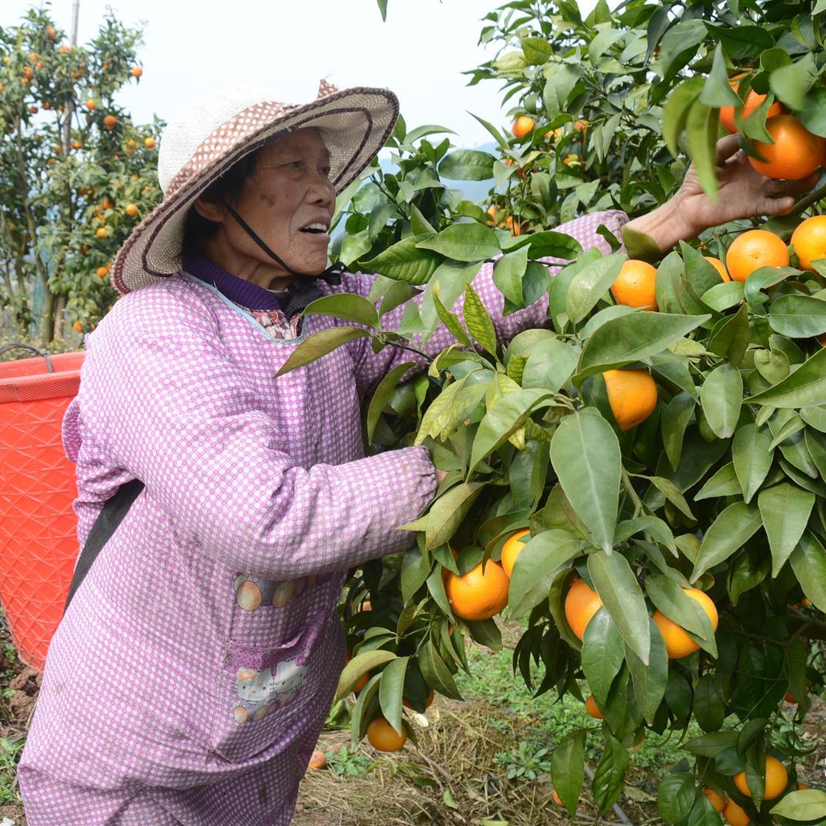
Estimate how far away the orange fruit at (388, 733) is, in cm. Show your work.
Endpoints: (366, 734), (407, 734)
True size: about 5.4 cm
Size in the image = 407 - 366 = 41 px
Focal length: about 900 px
Distance = focal length * true size / size in the image = 900 * 5.4 / 41 = 118.5 cm
